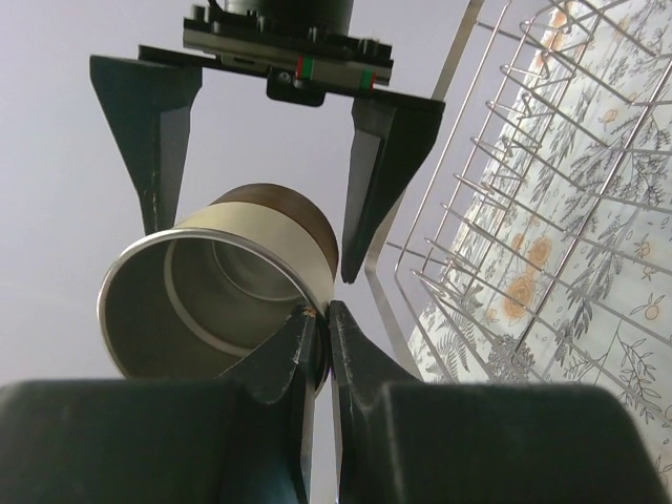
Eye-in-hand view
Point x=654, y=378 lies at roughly 22.0 centimeters from the camera.
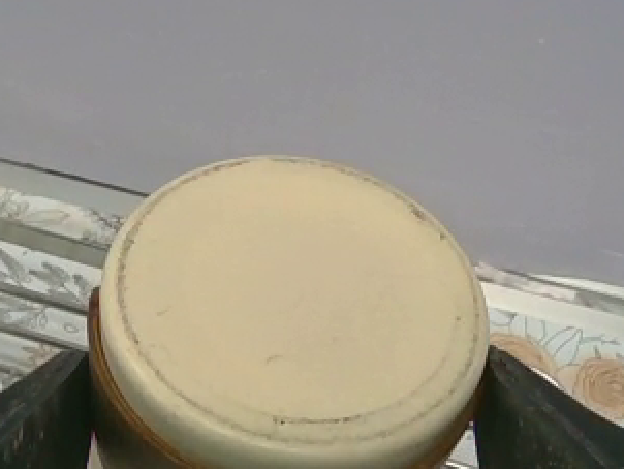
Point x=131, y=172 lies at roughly 37.9 centimeters from the camera.
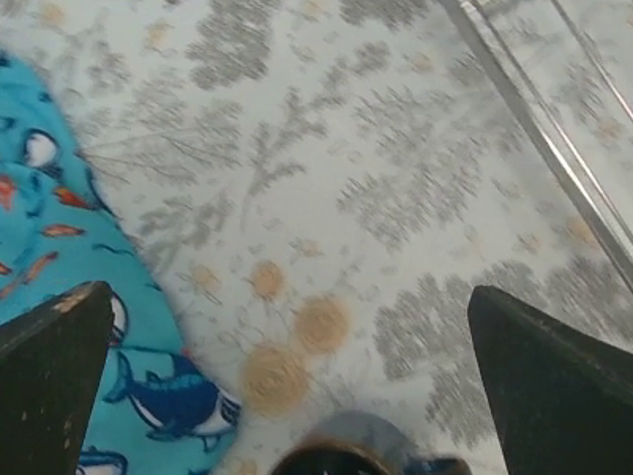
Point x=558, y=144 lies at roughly 31.4 centimeters from the camera.
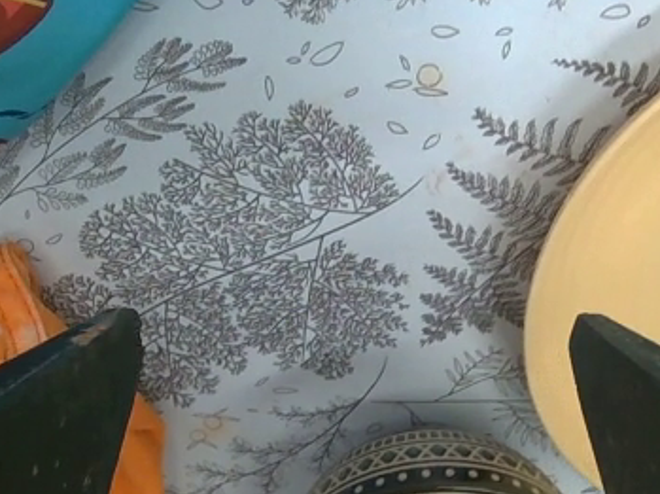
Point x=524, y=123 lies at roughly 23.4 centimeters from the camera.
